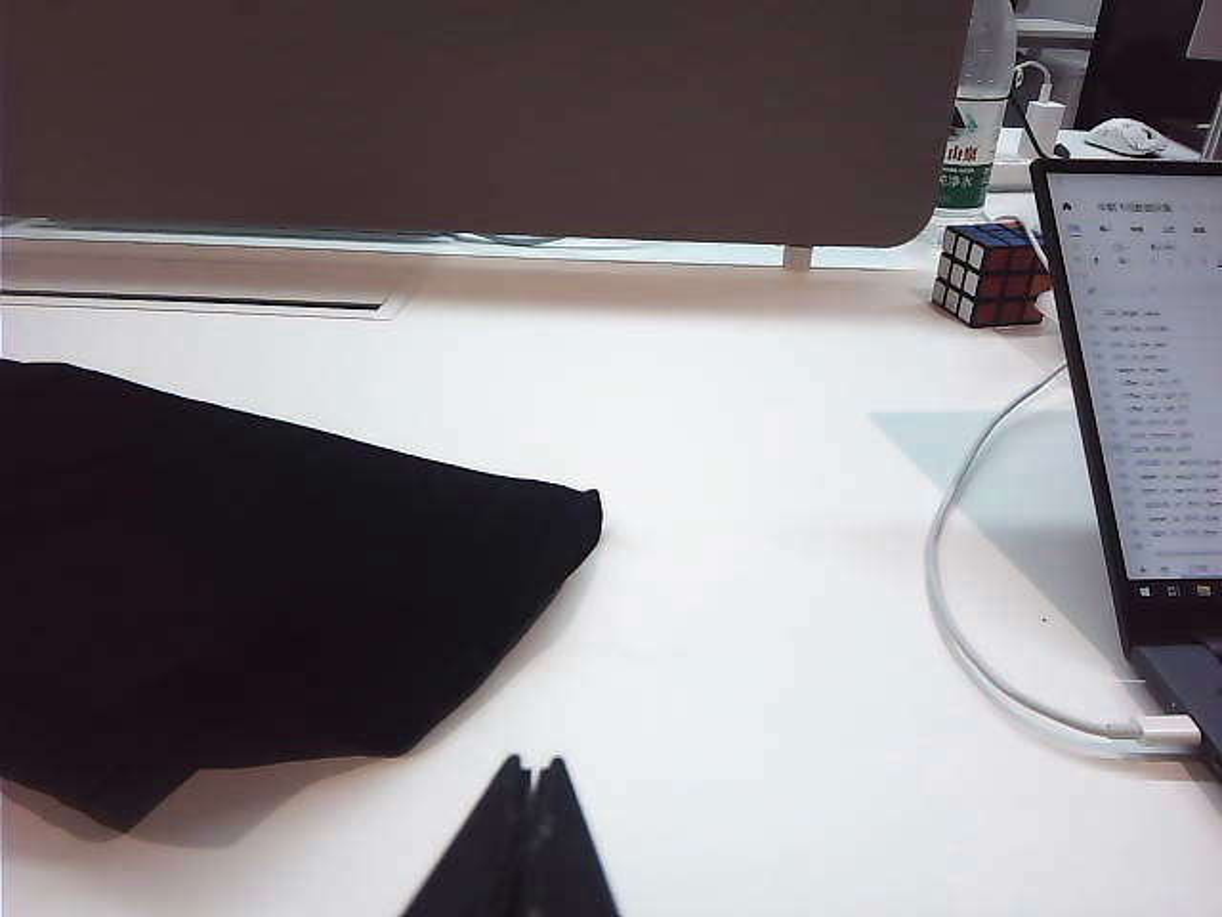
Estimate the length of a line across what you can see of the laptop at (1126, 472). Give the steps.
Actual size ≈ 20.8 cm
Opposite edges: (1126, 161), (1126, 658)
Apparent size = 658 - 161 = 497 px
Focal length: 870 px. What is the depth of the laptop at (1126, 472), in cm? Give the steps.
Distance from the camera = focal length * actual size / apparent size = 870 * 20.8 / 497 = 36.4 cm
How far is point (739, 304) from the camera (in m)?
0.664
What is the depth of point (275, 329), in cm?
59.2
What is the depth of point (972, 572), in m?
0.379
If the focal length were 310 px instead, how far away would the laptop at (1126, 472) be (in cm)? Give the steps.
Distance from the camera = focal length * actual size / apparent size = 310 * 20.8 / 497 = 13.0 cm
